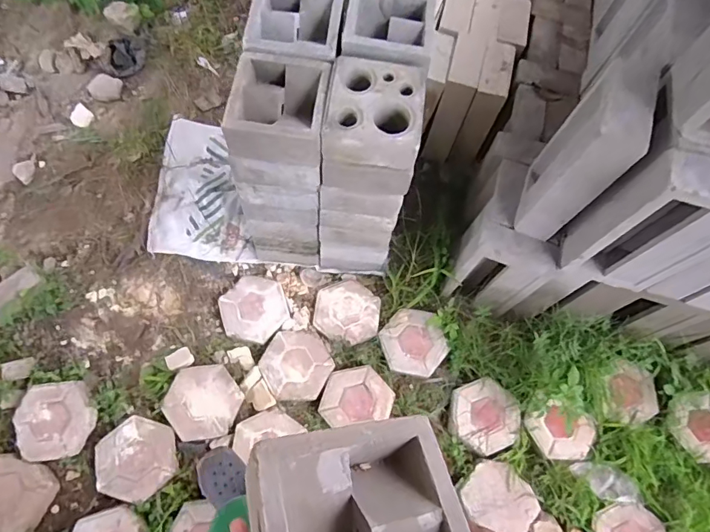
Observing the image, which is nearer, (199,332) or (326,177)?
(326,177)

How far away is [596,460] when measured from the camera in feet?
4.449

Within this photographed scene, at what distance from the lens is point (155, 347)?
4.595 ft

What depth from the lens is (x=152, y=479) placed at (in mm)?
1236

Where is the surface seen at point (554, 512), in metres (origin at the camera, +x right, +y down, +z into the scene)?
(0.548, 0.679, 1.298)

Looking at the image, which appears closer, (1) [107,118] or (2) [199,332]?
(2) [199,332]

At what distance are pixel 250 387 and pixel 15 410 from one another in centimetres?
61.4

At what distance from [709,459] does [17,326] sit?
203.3 centimetres

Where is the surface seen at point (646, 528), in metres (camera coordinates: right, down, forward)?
(0.792, 0.713, 1.281)

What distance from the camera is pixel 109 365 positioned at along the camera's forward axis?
1349 mm

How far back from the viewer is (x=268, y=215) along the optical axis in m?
1.269

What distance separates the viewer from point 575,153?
0.911 meters

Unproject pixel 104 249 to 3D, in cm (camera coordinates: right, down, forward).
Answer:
(-79.5, -5.3, 149.7)

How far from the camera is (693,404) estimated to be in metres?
1.400

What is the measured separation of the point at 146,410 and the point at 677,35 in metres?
1.576

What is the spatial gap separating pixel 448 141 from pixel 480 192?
22.4cm

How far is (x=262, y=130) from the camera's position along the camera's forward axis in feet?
3.080

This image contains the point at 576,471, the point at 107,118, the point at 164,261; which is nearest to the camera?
the point at 576,471

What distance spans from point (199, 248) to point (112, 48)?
33.51 inches

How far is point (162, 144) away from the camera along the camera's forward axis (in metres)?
1.624

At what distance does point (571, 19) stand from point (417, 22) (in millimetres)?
702

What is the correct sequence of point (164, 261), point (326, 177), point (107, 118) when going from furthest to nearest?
point (107, 118)
point (164, 261)
point (326, 177)
